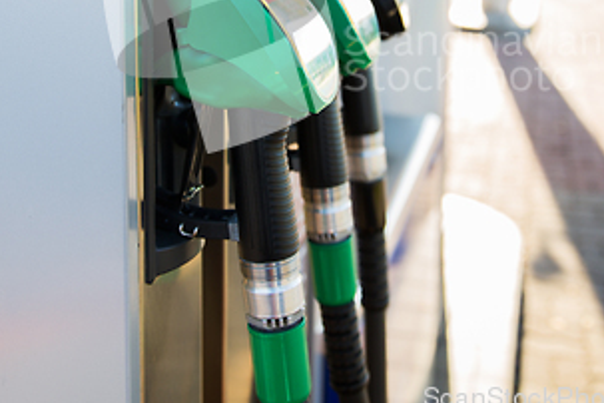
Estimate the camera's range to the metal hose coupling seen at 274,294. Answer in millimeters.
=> 1105 mm.
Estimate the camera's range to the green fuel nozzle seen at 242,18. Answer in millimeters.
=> 998 mm.
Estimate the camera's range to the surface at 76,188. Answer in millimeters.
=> 1060 mm.
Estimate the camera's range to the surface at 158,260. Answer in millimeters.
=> 1099 mm.
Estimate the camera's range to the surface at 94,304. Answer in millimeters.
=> 1073 mm.
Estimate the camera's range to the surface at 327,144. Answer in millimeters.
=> 1242 mm.
